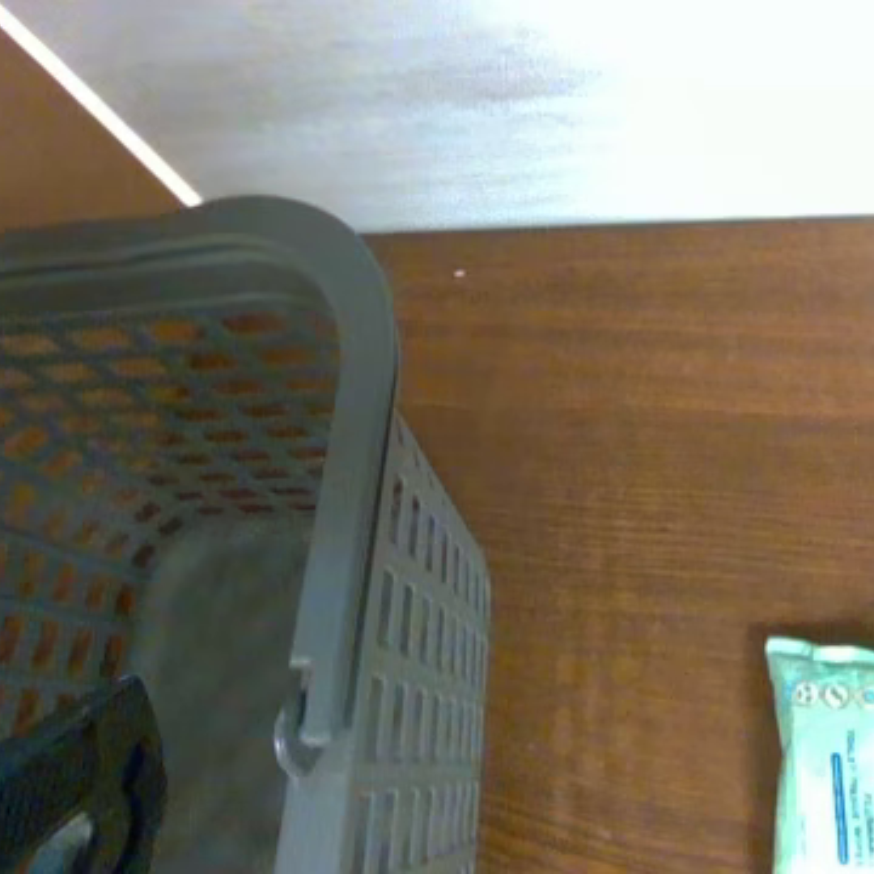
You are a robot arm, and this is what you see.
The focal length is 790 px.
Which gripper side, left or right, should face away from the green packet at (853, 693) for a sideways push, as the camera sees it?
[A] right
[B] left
[B] left
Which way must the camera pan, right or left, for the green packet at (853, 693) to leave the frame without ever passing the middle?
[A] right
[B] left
[B] left
